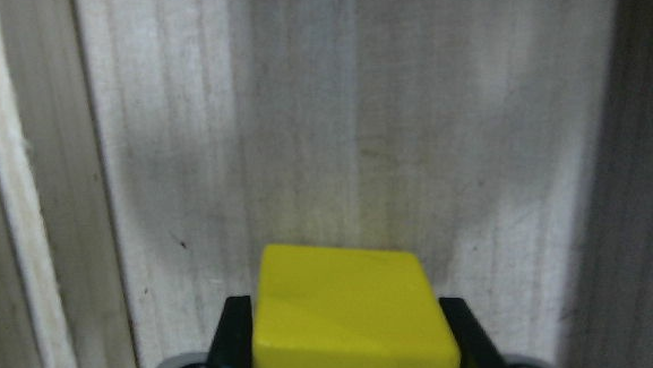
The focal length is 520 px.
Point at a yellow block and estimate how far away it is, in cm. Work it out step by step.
Position in the image: (354, 348)
Endpoints: (254, 335), (453, 340)
Size in the image = √((453 - 254)² + (340 - 335)²) = 199 px
True size ≈ 4.8 cm
Depth = focal length · true size / size in the image = 520 · 4.8 / 199 = 12.5 cm
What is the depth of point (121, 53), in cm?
15.0
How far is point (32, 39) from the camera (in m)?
0.125
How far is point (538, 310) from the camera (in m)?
0.179
